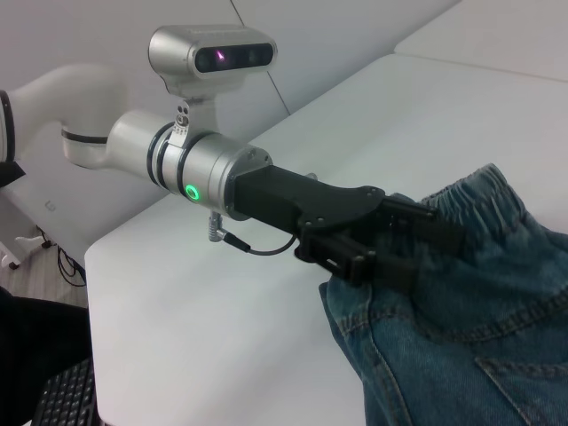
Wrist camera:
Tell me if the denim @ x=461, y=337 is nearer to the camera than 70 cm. Yes
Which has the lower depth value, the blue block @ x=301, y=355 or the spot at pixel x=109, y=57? Not in view
